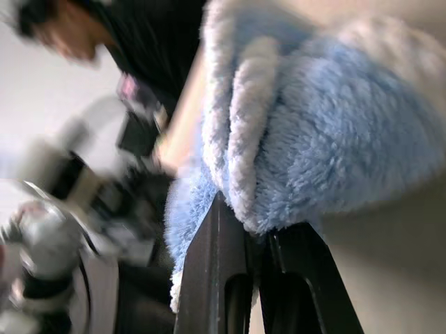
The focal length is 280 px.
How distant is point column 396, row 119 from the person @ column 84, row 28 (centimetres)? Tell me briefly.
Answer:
101.9 centimeters or so.
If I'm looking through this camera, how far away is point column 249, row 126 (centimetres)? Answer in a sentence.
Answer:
The camera is 6.1 centimeters from point column 249, row 126.
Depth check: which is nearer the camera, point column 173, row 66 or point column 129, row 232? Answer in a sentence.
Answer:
Point column 129, row 232 is in front.
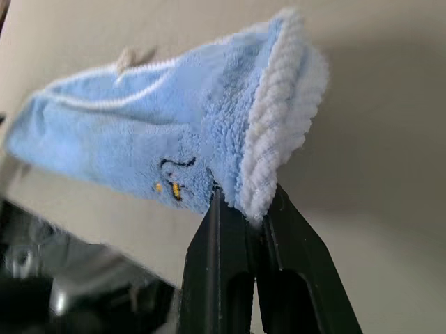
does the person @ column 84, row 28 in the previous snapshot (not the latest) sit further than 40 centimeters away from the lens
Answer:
Yep.
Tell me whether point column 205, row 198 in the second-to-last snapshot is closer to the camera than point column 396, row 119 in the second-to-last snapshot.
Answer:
Nope.
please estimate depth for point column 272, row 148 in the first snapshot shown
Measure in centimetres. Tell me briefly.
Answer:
6.4 centimeters from the camera.
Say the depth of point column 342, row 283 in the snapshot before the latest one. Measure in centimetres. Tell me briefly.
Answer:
About 5.9 centimeters.
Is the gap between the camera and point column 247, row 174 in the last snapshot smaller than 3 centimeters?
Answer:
Nope.
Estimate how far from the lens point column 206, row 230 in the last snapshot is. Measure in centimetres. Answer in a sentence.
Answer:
It's 6.5 centimeters away.
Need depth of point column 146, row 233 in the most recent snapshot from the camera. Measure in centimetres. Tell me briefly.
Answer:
About 21.0 centimeters.
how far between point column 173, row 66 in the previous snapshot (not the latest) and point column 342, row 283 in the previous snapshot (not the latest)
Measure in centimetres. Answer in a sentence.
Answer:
The distance is about 92.3 centimeters.
